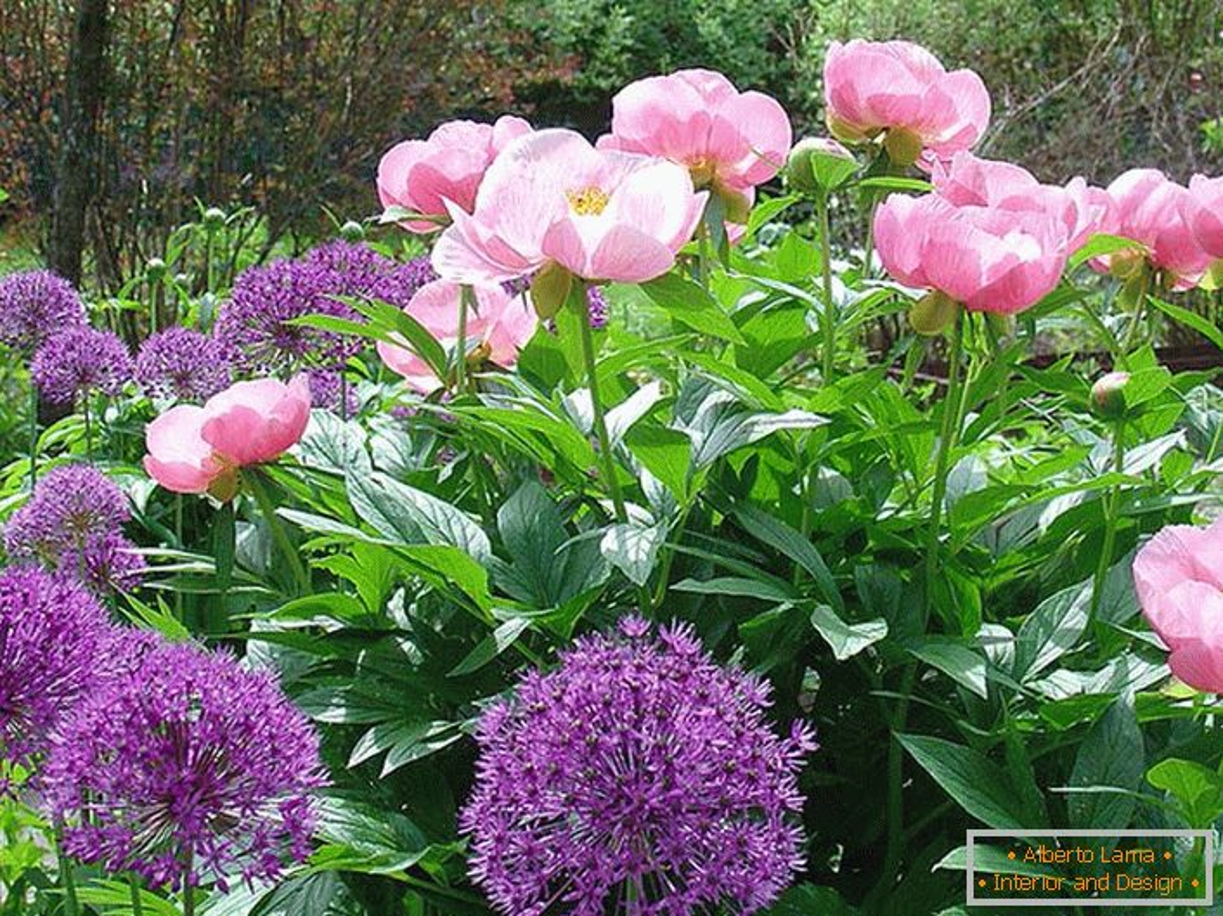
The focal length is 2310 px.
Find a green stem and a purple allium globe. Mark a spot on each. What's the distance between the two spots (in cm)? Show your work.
Green stem: pixel (598, 402), depth ≈ 108.3 cm
Purple allium globe: pixel (186, 773), depth ≈ 85.9 cm
Gap in the image plane ≈ 20.9 cm
Depth gap = 108.3 - 85.9 = 22.4 cm
Distance = √(gap in the image plane² + depth gap²) = √(20.9² + 22.4²) = 30.6 cm
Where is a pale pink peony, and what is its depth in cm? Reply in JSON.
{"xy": [572, 213], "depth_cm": 106.7}
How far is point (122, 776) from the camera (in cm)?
85.8
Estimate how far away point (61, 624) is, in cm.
90.7
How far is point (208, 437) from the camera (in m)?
1.130
